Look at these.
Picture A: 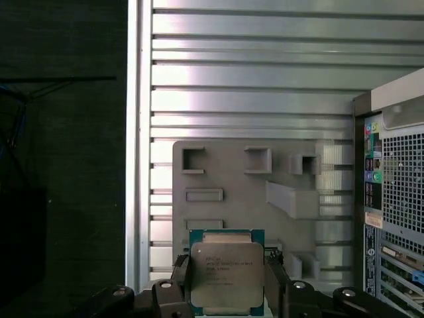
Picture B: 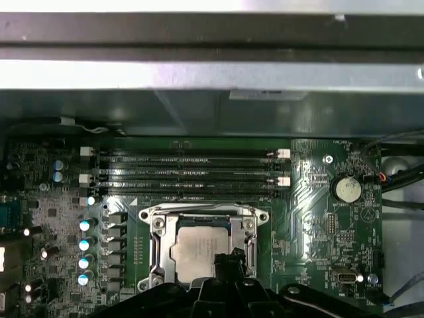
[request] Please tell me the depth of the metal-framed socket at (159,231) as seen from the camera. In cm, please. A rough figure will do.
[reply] 21 centimeters
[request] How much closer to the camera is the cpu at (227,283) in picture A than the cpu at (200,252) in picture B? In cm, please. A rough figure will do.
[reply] 5 centimeters
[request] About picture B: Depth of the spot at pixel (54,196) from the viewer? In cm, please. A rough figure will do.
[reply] 21 centimeters
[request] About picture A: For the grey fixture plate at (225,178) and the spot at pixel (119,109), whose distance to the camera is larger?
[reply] the spot at pixel (119,109)
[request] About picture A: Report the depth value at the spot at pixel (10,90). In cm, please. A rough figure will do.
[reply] 109 centimeters
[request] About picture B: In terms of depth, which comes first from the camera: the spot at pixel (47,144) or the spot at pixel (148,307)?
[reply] the spot at pixel (148,307)
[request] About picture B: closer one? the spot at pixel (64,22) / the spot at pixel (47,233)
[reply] the spot at pixel (64,22)
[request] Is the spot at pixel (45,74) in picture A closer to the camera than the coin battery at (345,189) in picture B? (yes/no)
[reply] no
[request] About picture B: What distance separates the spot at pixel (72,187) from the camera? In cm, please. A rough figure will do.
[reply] 21 centimeters
